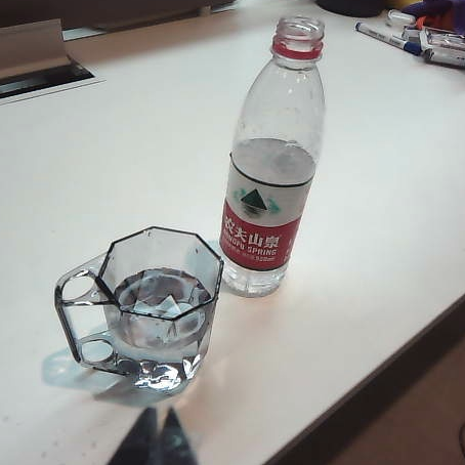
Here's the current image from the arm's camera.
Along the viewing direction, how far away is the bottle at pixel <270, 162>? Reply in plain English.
Around 12.7 inches.
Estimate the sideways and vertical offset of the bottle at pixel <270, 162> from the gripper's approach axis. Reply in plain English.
You'd move 2.1 inches to the right and 1.2 inches down.
